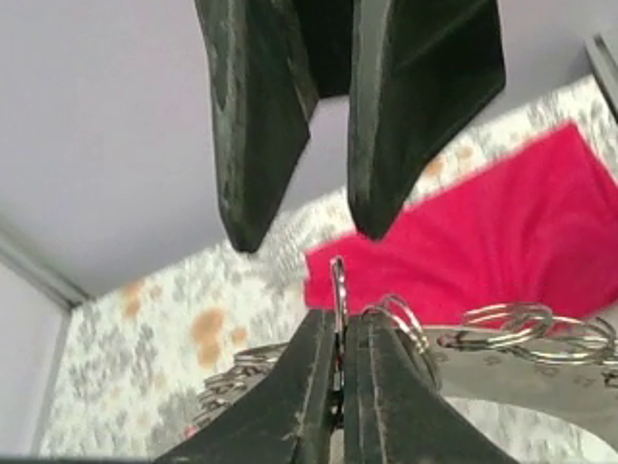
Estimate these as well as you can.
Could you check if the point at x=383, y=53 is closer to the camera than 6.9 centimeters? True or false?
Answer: False.
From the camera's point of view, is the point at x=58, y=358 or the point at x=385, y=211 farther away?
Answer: The point at x=58, y=358.
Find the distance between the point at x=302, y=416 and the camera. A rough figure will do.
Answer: 9 centimeters.
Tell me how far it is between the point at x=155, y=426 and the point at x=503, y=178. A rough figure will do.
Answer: 43 centimeters.
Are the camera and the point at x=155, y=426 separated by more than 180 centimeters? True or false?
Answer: False.
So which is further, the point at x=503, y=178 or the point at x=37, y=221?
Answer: The point at x=37, y=221.
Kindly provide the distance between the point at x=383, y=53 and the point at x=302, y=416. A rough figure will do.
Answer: 8 centimeters.
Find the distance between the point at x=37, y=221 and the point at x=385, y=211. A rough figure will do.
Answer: 89 centimeters.
